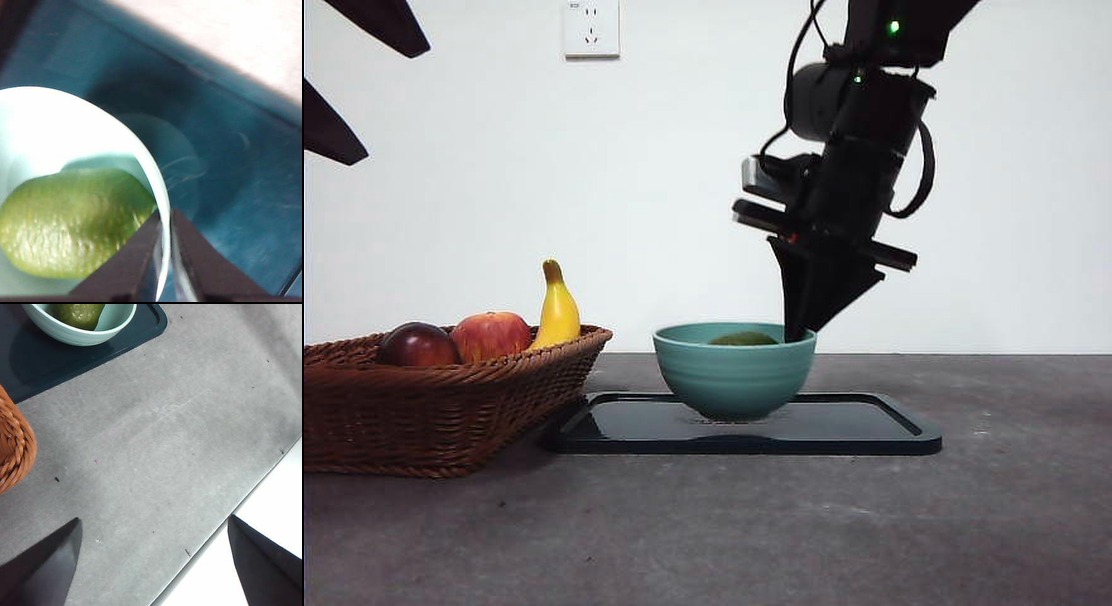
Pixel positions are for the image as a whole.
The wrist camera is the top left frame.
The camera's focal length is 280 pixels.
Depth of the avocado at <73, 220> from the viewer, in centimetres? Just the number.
12.0
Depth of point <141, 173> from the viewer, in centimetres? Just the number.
14.7
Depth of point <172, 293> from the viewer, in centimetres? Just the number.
18.1
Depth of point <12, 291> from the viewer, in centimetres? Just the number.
15.3
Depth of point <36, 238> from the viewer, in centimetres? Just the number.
12.3
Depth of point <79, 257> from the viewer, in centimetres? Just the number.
11.9
